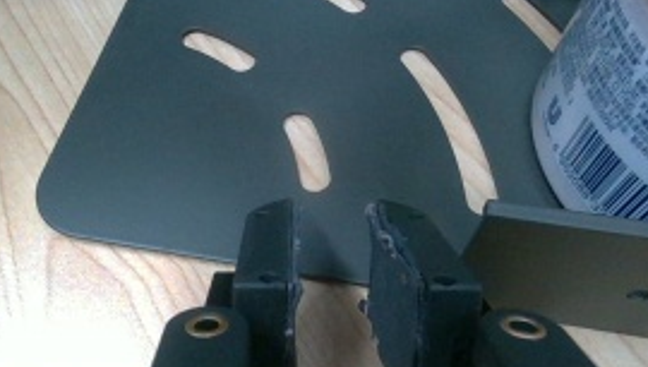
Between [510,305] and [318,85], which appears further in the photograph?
[318,85]

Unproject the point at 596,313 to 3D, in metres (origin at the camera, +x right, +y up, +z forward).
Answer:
(0.048, -0.023, 0.094)

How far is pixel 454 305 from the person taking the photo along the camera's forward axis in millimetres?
70

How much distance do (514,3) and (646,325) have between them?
0.339 ft

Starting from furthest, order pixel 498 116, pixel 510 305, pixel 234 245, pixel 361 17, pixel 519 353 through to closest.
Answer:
1. pixel 361 17
2. pixel 498 116
3. pixel 234 245
4. pixel 510 305
5. pixel 519 353

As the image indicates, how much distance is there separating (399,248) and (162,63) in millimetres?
104

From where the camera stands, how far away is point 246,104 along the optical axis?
0.477 feet

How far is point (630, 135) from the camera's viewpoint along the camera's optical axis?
0.101 m

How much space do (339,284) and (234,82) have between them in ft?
0.220

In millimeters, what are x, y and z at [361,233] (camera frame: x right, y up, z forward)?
(9, -12, 124)

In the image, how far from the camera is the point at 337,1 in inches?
6.63

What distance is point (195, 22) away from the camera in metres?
0.163

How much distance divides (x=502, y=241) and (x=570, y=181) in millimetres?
52

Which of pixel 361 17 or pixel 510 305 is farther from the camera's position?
pixel 361 17

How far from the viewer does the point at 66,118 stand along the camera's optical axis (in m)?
0.144

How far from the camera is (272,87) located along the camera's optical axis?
149 millimetres

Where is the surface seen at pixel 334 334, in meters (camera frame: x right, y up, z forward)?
(0.002, -0.033, 0.112)

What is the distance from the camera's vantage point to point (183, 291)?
0.383 ft

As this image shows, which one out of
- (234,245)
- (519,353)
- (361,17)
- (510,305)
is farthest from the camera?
(361,17)

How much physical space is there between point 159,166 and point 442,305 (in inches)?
3.52

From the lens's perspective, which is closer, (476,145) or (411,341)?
(411,341)

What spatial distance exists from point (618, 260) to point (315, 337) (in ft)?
0.197

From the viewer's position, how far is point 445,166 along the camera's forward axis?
0.135m
